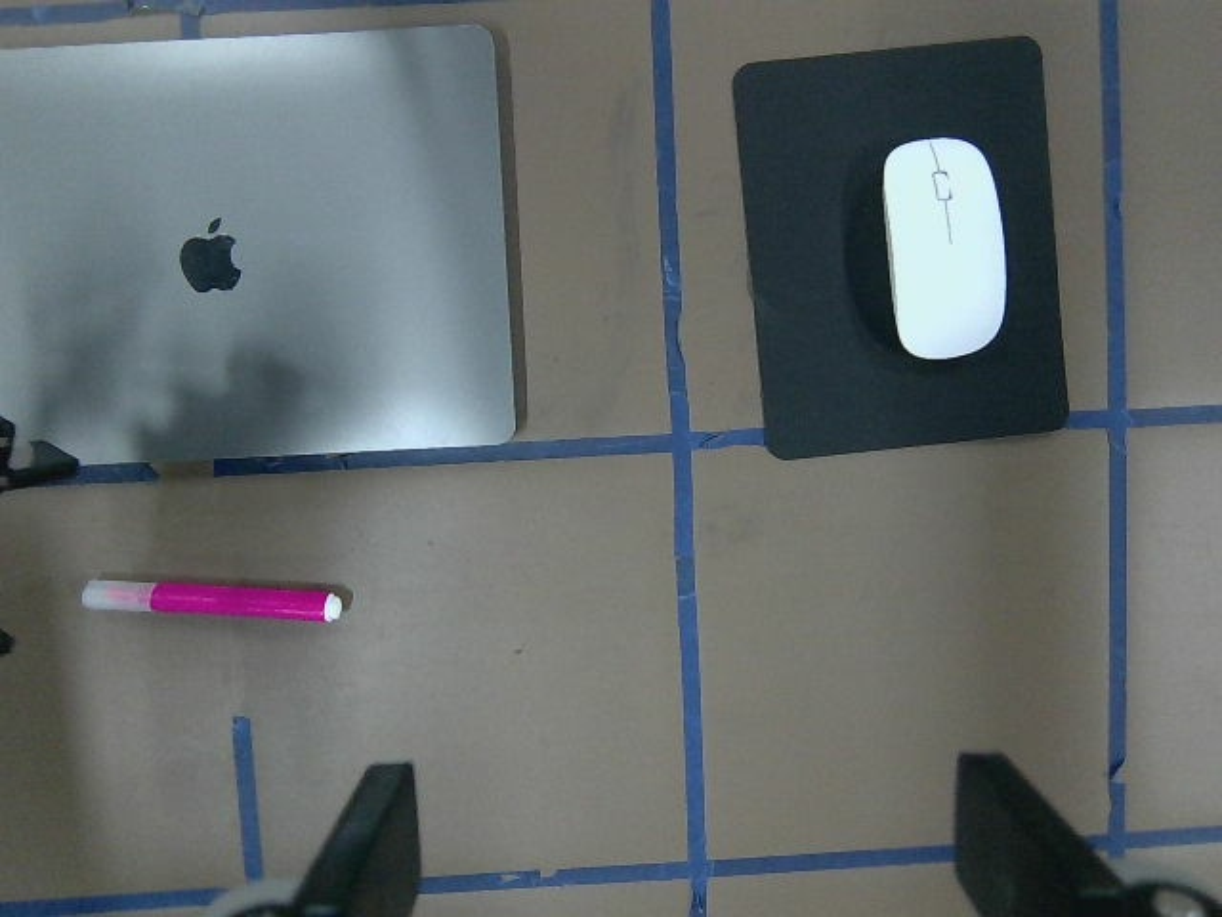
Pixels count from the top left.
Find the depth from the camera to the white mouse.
17.3 inches.

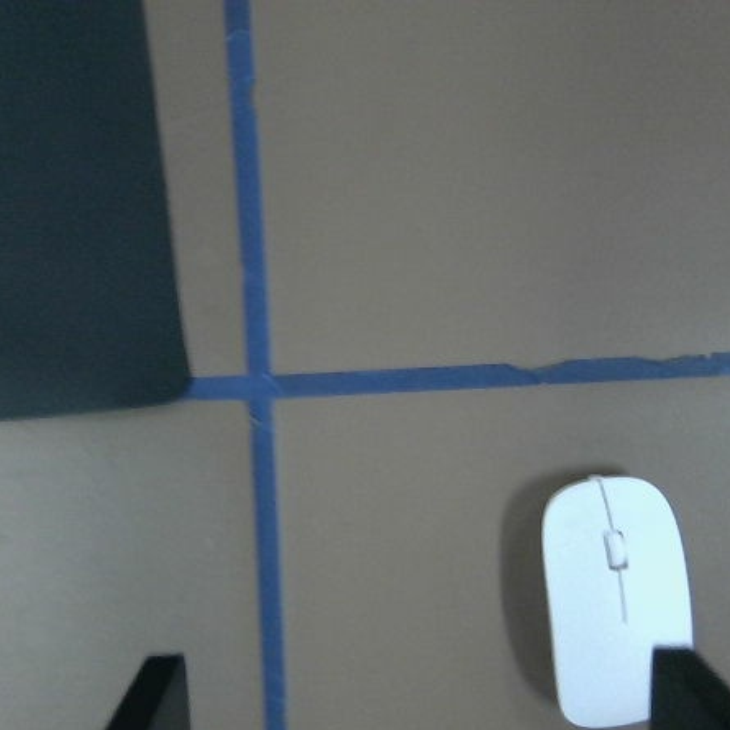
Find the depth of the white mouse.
11.9 inches.

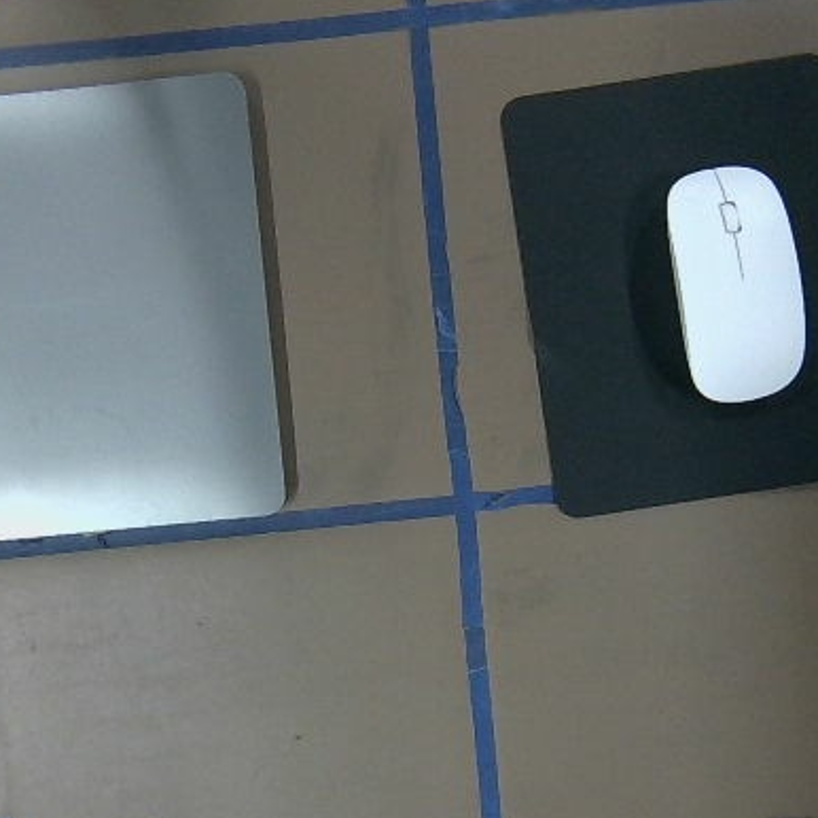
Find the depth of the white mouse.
17.9 inches.

